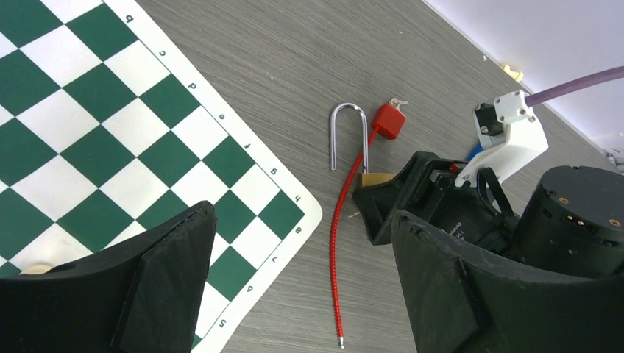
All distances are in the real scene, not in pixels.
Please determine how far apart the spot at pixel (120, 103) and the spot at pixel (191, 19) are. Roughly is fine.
Approximately 11 centimetres.
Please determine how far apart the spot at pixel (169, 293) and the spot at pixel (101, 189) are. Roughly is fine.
Approximately 20 centimetres.
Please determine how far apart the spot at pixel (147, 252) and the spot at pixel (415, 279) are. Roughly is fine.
Approximately 8 centimetres.
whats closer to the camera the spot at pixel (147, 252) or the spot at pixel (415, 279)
The spot at pixel (147, 252).
